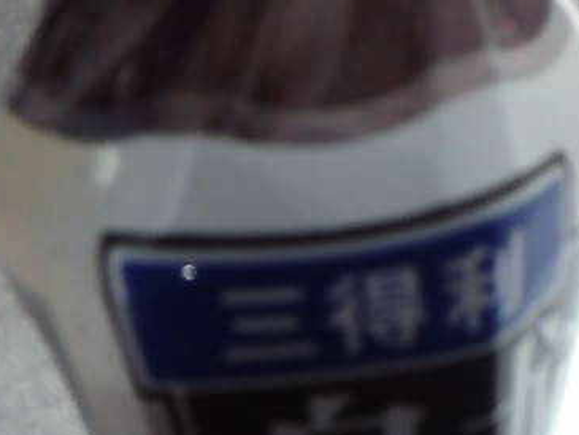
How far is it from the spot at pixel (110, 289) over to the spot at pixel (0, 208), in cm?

18.9

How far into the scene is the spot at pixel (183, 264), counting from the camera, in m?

0.071

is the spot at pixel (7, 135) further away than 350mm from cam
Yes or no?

No.

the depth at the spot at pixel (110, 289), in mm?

67

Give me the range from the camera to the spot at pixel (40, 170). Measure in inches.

8.4

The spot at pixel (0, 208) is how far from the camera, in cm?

24.0

